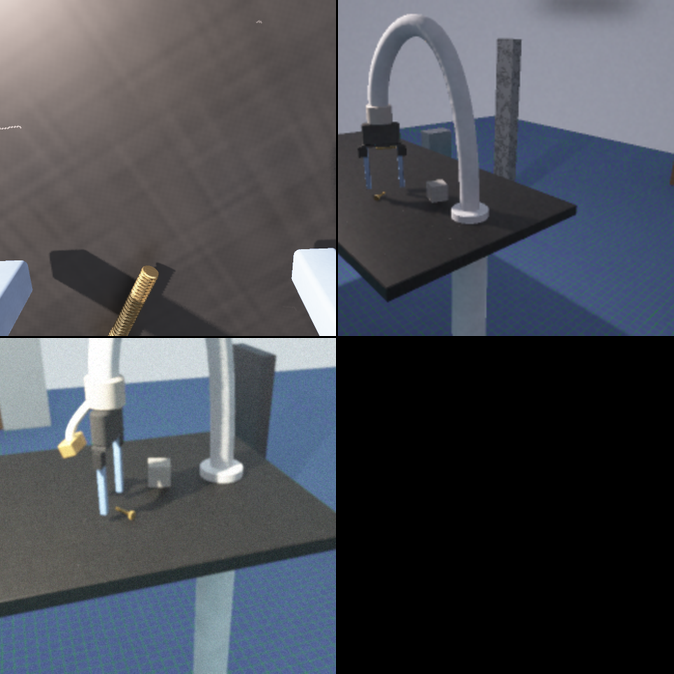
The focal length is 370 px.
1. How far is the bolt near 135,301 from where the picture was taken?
Depth: 11.8 cm.
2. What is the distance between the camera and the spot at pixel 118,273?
Roughly 12.6 cm.
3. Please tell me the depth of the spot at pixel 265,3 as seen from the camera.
Roughly 9.9 cm.
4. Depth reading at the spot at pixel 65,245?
Roughly 12.2 cm from the viewpoint.
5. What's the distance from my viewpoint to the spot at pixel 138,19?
I'd say 10.0 cm.
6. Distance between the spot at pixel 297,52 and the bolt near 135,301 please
It's about 9.0 cm.
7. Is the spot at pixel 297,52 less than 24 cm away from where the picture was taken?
yes
